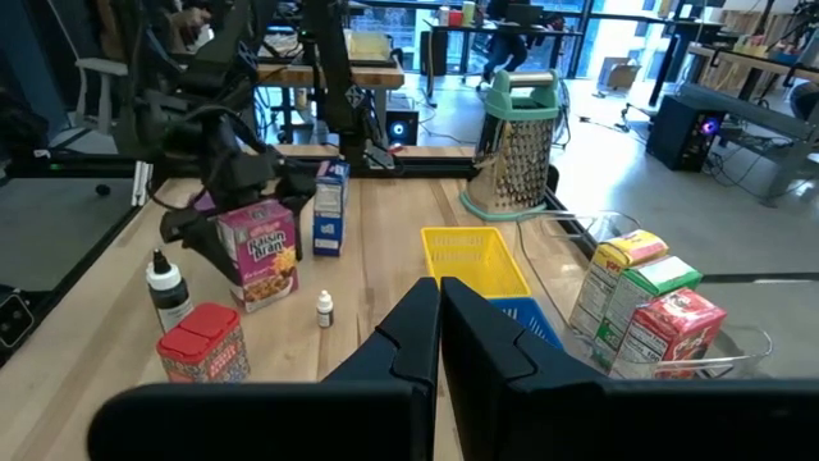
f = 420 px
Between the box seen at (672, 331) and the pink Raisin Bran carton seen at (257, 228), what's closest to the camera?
the box
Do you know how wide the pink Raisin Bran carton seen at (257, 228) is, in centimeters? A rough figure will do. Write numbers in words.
eight centimetres
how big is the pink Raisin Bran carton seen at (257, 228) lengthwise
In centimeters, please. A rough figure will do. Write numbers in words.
twelve centimetres
